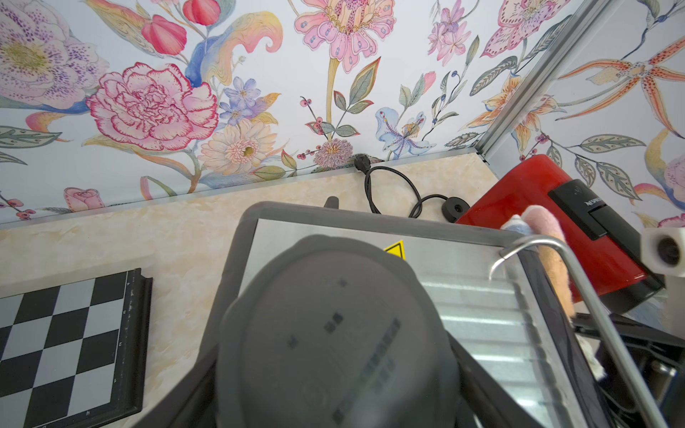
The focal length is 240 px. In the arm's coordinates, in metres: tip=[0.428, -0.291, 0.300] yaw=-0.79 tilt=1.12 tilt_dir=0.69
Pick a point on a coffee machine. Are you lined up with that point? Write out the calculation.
Coffee machine: at (478, 296)
Where the gripper would land, going straight down: (339, 344)
Gap right in the picture ≈ 0.083 m
Gap up in the picture ≈ 0.027 m
Picture right, in the arm's axes = (cos(yaw), sin(yaw)) = (cos(-0.79), sin(-0.79)) = (0.704, -0.710)
Picture up, in the arm's axes = (-sin(yaw), cos(yaw)) = (0.710, 0.704)
Move = gap right * picture right + gap up * picture up = 0.083 * (0.704, -0.710) + 0.027 * (0.710, 0.704) = (0.078, -0.040) m
Goal = tip + move = (0.428, -0.291) + (0.078, -0.040) = (0.506, -0.331) m
Distance to move = sqrt(0.078^2 + (-0.040)^2) = 0.088 m
Lined up (within 0.02 m)? 0.088 >= 0.02, so no
